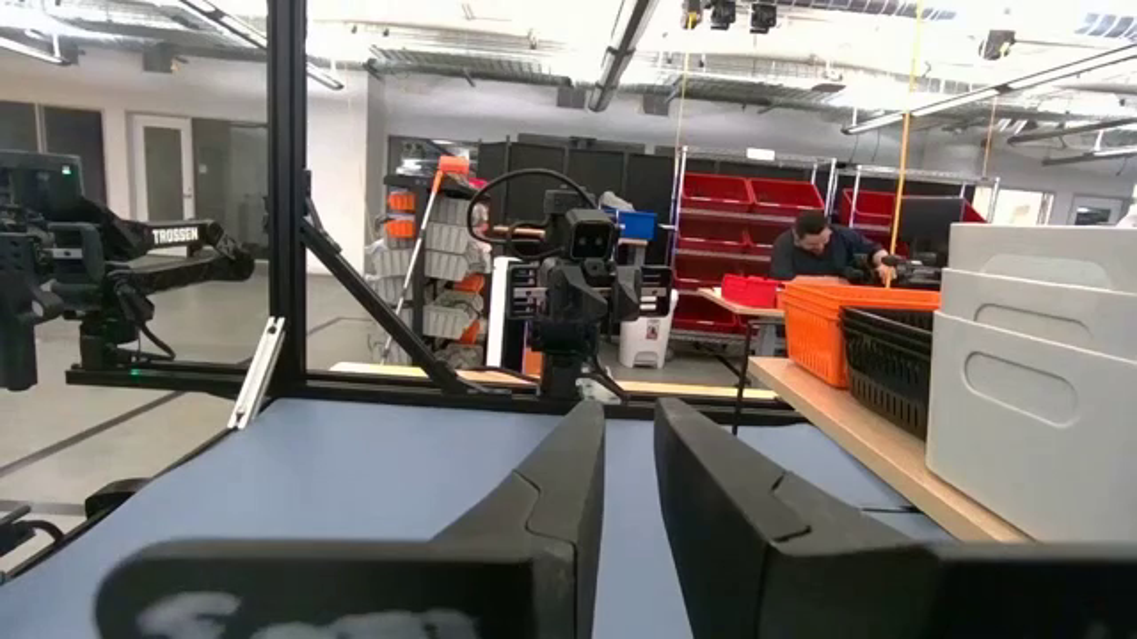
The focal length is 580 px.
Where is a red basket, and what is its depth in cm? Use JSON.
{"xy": [713, 192], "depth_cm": 395.9}
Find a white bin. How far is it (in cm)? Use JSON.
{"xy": [1033, 433], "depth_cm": 21.1}
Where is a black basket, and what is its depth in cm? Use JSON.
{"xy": [885, 334], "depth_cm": 34.6}
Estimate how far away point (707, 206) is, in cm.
394.1
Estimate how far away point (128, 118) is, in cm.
461.5
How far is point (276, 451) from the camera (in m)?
0.570
